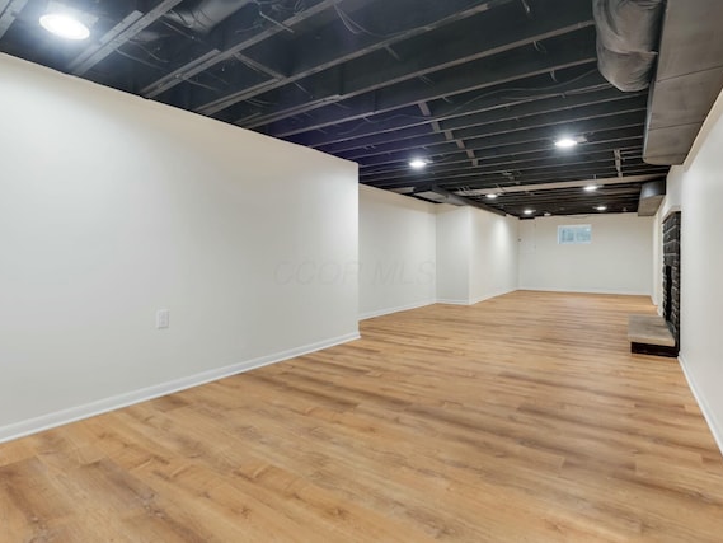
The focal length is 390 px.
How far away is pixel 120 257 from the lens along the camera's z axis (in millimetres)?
2788

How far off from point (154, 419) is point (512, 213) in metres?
10.4

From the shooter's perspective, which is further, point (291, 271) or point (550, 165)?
point (550, 165)

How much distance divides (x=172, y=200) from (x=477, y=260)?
24.0 ft

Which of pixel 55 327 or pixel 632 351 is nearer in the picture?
pixel 55 327

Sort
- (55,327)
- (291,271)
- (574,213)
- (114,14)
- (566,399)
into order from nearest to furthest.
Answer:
1. (114,14)
2. (55,327)
3. (566,399)
4. (291,271)
5. (574,213)

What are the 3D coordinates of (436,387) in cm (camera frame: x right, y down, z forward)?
(63, 98, 330)

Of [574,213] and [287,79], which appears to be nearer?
[287,79]

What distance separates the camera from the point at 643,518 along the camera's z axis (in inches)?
64.9

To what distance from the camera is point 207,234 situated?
3.36 metres

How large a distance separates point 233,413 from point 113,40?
240cm

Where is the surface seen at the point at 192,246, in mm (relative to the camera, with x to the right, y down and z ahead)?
(-1422, -214, 3241)

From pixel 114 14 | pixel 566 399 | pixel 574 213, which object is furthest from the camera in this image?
pixel 574 213

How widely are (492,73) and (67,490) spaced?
3.35m

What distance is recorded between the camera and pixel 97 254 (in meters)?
2.67

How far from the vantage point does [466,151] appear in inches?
179

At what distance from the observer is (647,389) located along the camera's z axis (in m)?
3.26

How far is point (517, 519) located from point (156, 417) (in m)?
2.28

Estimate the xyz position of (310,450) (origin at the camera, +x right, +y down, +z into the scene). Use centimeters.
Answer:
(-29, 102, 221)

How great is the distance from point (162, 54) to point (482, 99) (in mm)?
2268

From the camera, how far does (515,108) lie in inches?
127

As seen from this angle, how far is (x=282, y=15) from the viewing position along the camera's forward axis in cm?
194

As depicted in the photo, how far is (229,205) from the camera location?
11.6 feet
